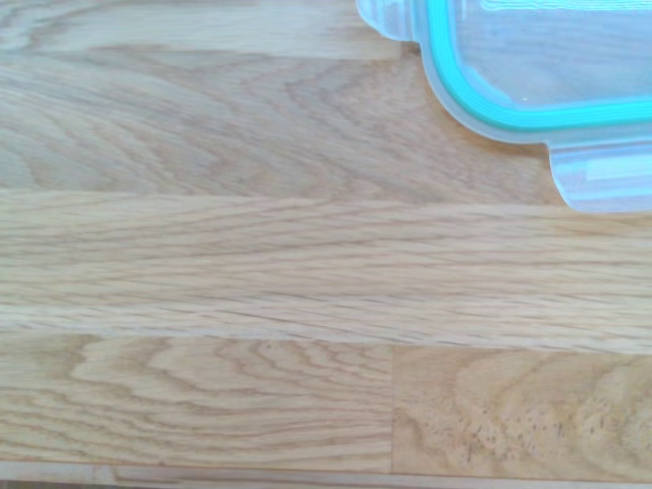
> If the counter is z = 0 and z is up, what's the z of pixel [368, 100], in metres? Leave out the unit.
0.000
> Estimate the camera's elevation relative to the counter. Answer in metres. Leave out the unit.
0.217
